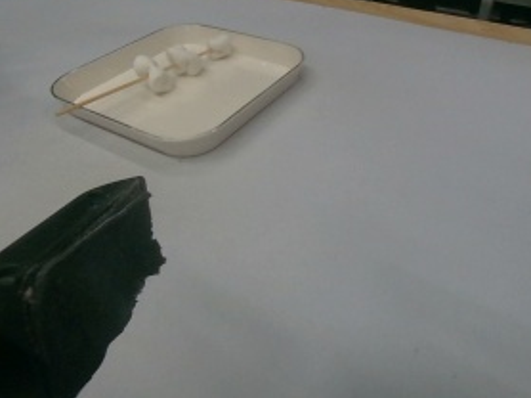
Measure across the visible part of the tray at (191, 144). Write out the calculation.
Real size ≈ 15.6 cm
Opposite edges: (103, 127), (283, 44)
Size in the image = sqrt((283 - 103)^2 + (127 - 44)^2) = 198 px
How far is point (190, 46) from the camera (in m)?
0.386
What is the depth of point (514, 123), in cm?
28.5
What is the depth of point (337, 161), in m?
0.257
